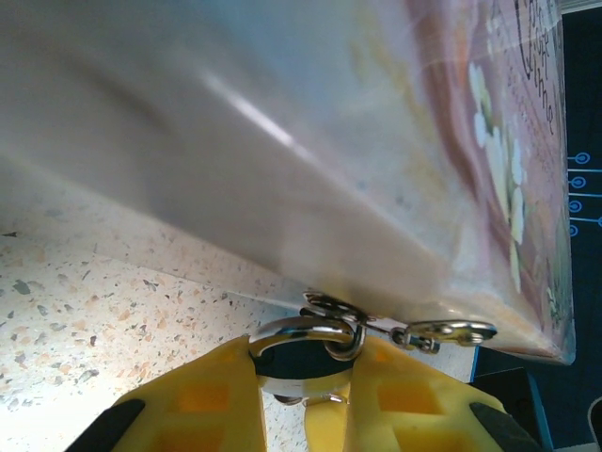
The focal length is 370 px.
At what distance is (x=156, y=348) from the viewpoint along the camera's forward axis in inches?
5.64

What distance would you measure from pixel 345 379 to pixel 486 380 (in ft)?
0.40

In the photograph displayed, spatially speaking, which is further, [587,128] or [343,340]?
[587,128]

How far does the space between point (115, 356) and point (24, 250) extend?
0.05 metres

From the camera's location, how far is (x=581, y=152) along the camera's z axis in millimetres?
555

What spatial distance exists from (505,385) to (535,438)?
21mm

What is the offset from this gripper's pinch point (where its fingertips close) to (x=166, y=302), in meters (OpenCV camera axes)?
(-0.054, -0.004, 0.051)

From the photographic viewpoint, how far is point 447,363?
44.8 centimetres

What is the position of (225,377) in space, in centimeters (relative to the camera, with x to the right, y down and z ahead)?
(-1.5, 2.9, 7.0)

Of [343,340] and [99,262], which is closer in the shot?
[343,340]

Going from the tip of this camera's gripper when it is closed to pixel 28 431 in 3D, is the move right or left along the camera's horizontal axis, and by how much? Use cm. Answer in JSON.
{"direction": "left", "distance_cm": 8.6}

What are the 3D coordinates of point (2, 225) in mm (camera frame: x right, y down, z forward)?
(-84, 0, 102)

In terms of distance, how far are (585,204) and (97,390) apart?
2.154ft

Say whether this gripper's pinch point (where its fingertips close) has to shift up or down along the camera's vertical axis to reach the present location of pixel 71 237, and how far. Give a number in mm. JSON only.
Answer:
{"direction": "up", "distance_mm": 30}

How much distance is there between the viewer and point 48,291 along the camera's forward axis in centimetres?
11.2

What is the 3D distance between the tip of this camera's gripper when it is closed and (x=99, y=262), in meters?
0.08

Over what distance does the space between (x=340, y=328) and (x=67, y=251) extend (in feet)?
0.30

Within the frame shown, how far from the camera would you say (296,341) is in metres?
0.08

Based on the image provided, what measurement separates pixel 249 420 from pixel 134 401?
2.0 cm

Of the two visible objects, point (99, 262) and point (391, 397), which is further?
point (99, 262)

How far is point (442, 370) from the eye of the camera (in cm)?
43.8

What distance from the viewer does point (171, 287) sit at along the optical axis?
0.14 metres

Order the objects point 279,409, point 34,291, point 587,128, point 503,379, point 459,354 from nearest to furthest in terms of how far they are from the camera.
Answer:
point 279,409 < point 34,291 < point 503,379 < point 459,354 < point 587,128

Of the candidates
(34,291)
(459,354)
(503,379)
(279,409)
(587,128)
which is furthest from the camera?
(587,128)

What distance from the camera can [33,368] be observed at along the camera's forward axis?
11.2 cm

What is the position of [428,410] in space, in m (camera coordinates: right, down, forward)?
(0.021, 0.031, 0.060)

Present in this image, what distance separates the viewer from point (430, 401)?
0.203ft
